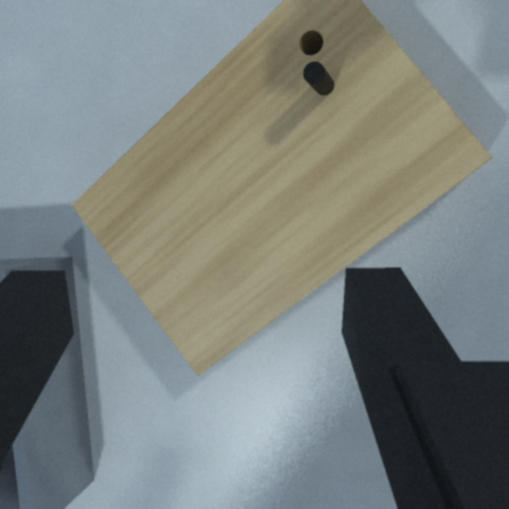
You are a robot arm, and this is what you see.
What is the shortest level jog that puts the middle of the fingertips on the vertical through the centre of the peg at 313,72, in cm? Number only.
7.1

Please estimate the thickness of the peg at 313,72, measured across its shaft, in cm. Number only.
0.8

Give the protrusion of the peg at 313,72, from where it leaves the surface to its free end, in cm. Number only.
2.8

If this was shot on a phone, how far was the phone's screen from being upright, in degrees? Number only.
73

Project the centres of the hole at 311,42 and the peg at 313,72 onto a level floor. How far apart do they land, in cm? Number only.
1.9

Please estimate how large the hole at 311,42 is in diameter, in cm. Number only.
1.0

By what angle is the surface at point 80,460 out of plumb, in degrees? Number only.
0

